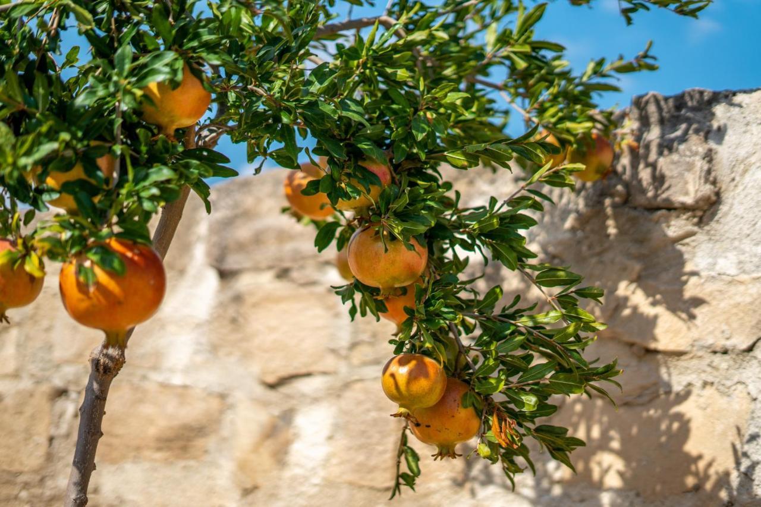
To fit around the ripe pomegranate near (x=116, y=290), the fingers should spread 9cm.
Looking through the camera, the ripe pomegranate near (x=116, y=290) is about 93cm away.
